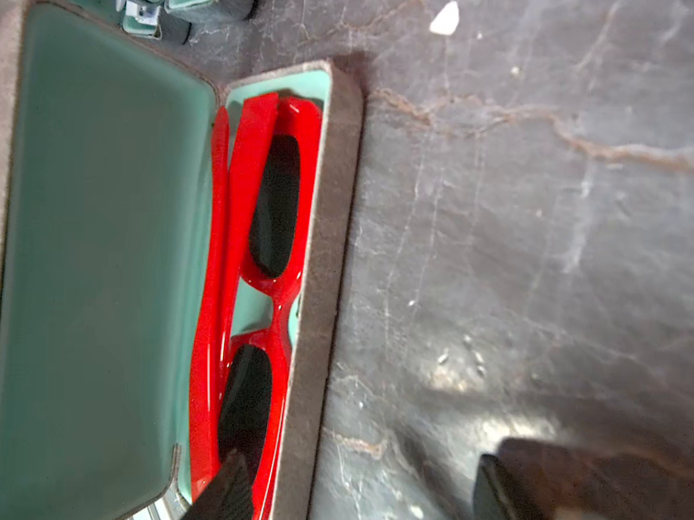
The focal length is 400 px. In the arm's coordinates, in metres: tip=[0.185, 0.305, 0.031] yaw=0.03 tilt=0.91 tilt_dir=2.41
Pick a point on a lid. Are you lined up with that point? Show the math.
Lid: at (97, 150)
Spot straight below the gripper: (361, 484)
Gap right in the image ≈ -0.077 m
Gap up in the image ≈ 0.085 m
Image right, in the arm's axes = (cos(yaw), sin(yaw)) = (cos(0.03), sin(0.03)) = (1.000, 0.030)
Image up, in the arm's axes = (-sin(yaw), cos(yaw)) = (-0.030, 1.000)
Move = gap right * image right + gap up * image up = -0.077 * (1.000, 0.030) + 0.085 * (-0.030, 1.000) = (-0.080, 0.083) m
New position = tip + move = (0.185, 0.305) + (-0.080, 0.083) = (0.105, 0.388) m
Distance to move = sqrt((-0.080)^2 + 0.083^2) = 0.115 m
Lined up (within 0.02 m)? 0.115 >= 0.02, so no
